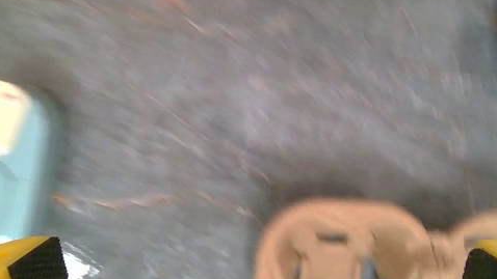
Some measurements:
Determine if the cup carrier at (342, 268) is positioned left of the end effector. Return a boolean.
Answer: False
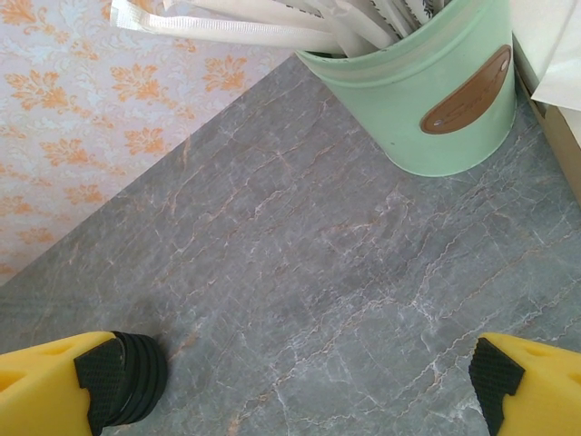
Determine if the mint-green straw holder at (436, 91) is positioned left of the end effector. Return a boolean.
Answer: False
